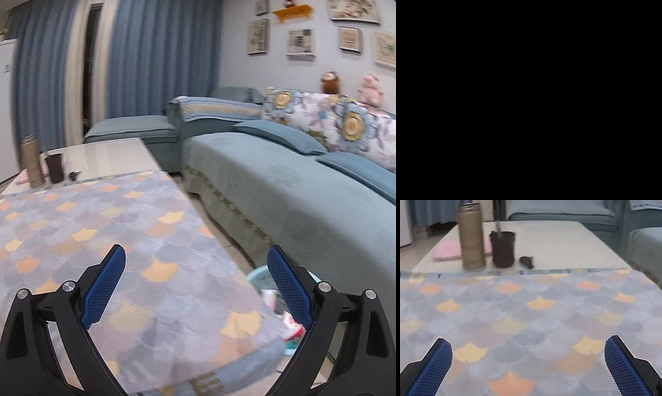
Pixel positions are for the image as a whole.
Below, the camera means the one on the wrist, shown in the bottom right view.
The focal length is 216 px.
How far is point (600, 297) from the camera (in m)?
0.469
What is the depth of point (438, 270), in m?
0.610
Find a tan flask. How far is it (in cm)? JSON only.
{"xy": [470, 236], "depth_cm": 55.5}
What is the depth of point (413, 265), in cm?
164.3
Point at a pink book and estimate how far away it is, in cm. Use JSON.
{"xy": [449, 251], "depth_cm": 72.1}
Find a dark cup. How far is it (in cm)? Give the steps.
Pixel: (503, 249)
Endpoints: (492, 249), (514, 249)
Size in pixels = 514 − 492 = 22 px
Actual size ≈ 6.2 cm
Distance = focal length × actual size / size in pixels = 216 × 6.2 / 22 = 60.9 cm
